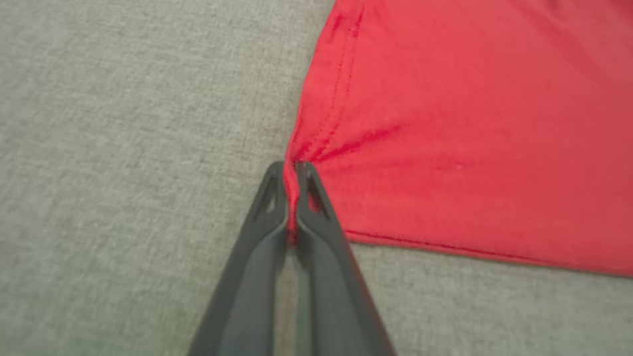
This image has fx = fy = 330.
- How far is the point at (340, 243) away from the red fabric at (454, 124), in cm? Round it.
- 8 cm.
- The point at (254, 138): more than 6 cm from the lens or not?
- Yes.
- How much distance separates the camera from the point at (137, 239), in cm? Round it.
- 9 cm.
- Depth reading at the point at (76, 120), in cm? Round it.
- 10 cm.
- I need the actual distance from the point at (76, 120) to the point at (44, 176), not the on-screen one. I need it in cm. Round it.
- 2 cm.
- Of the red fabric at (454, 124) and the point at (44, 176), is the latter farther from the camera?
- No.
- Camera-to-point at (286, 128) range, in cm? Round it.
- 12 cm.
